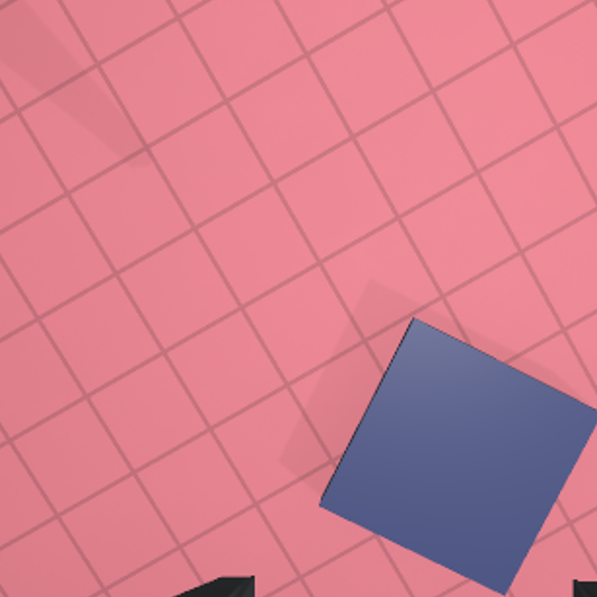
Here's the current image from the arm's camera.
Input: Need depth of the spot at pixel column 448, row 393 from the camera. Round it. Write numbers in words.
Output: Seven inches
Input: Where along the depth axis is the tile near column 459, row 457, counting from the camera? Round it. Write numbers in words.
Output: Seven inches
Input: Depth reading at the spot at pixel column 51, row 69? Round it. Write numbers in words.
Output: Eight inches
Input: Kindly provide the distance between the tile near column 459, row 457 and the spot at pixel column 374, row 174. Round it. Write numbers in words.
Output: Four inches
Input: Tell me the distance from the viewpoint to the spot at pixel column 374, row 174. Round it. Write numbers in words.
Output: Seven inches
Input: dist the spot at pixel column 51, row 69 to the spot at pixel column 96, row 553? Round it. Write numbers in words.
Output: Six inches
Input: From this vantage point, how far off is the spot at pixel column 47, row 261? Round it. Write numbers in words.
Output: Eight inches
